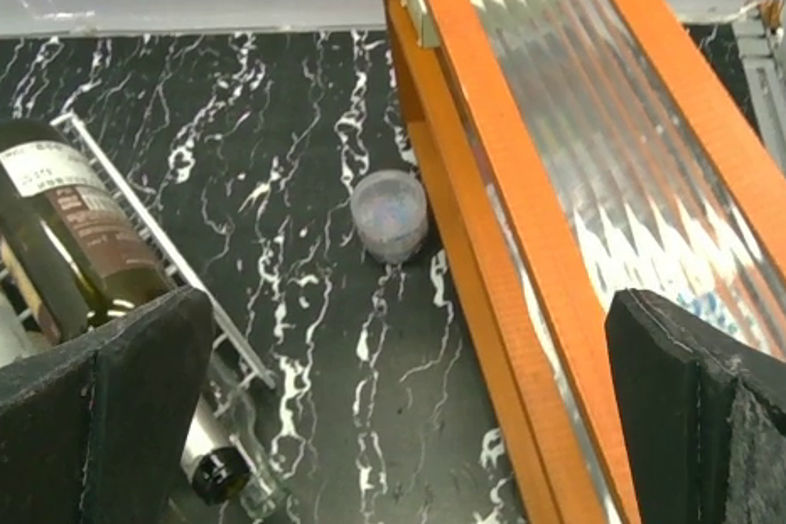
**Question:** Looking at the image, how far left or right of the fingertips is the dark bottle seen at x=59, y=228?
**Answer:** left by 217 mm

